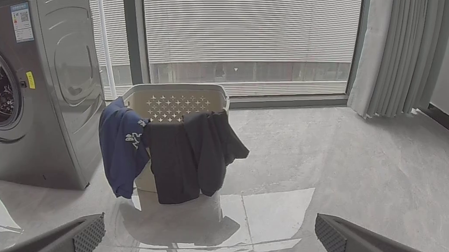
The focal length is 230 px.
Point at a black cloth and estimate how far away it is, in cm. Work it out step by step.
Position in the image: (193, 153)
Opposite edges: (151, 165), (245, 146)
Apparent size = sqrt((245 - 151)^2 + (165 - 146)^2) = 96 px
Physical size: about 30.1 cm
Distance = focal length * physical size / apparent size = 230 * 30.1 / 96 = 72.1 cm
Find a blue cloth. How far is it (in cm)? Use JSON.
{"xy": [121, 125], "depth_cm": 64.7}
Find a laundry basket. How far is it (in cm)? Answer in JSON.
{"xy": [167, 102], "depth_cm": 91.3}
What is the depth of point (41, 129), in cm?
66.9
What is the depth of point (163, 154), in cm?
67.4
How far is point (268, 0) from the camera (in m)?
1.254
